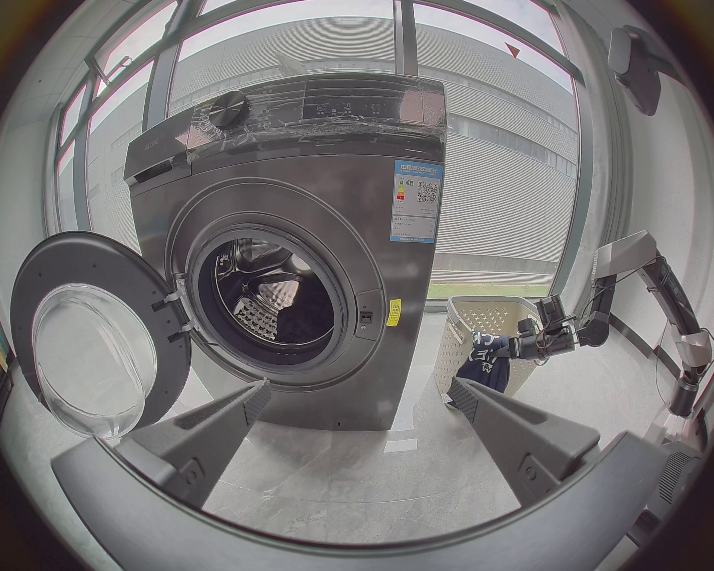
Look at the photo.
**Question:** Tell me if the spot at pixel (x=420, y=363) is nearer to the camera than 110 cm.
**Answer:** Yep

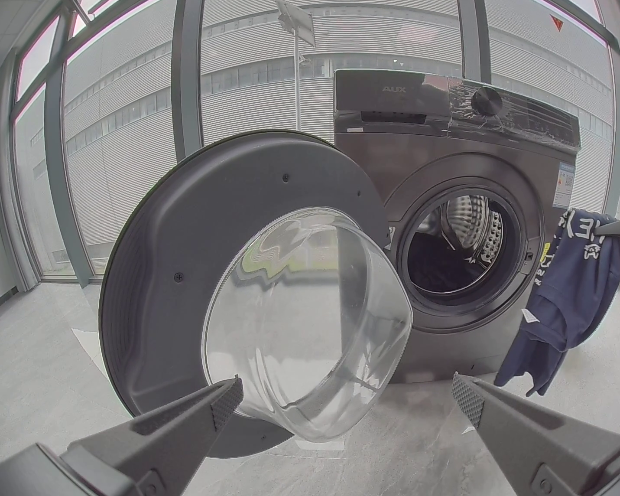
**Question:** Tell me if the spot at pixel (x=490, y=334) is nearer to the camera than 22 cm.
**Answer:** Nope

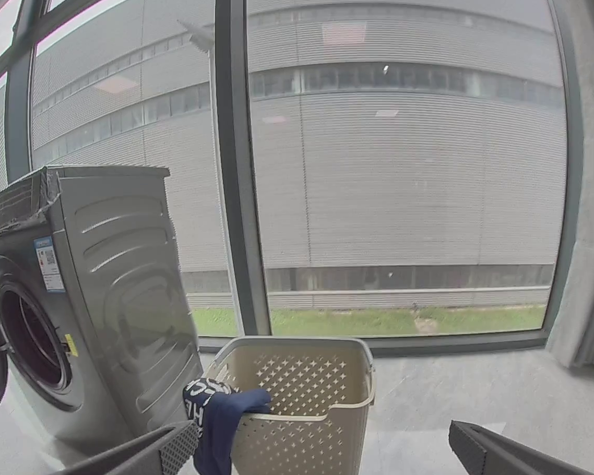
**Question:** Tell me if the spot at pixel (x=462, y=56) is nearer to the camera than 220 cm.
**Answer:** Yep

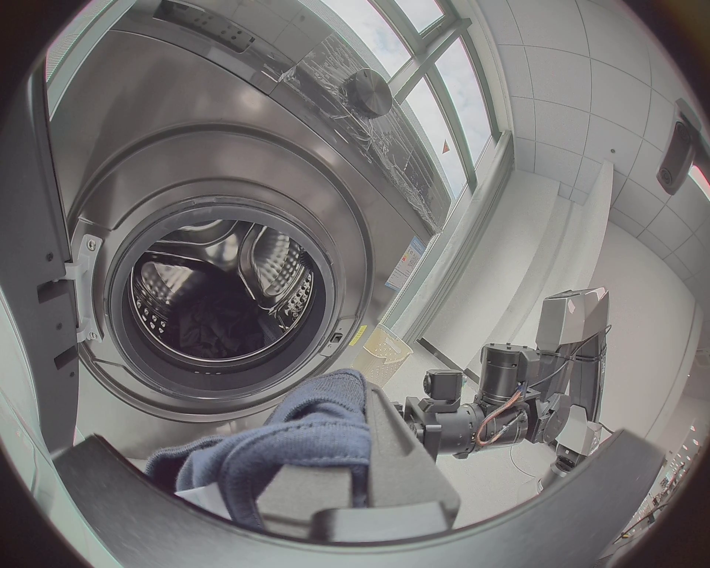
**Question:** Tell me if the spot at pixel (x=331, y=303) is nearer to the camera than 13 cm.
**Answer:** Nope

